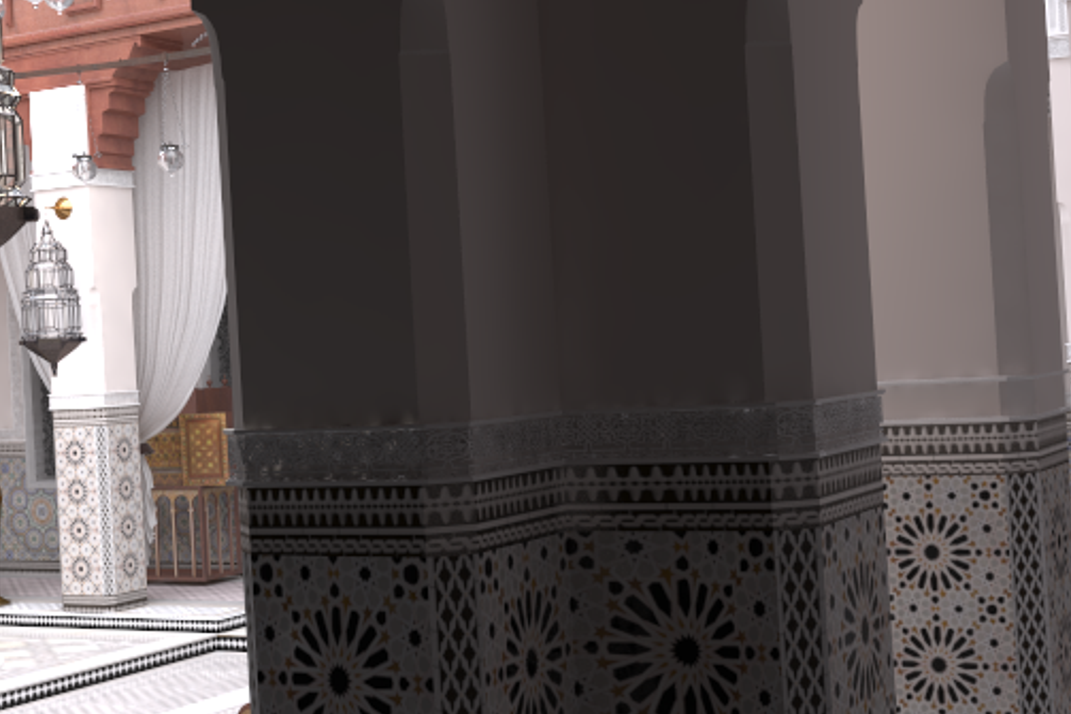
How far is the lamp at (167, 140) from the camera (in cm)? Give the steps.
Edge pixels: (168, 67), (172, 175)
Actual span ≈ 32.3 cm
Span in pixels = √((172 − 168)² + (175 − 67)²) = 108 px
Focal length ≈ 1890 px
Depth = focal length × actual span ÷ span in pixels = 1890 × 32.3 ÷ 108 = 565.2 cm
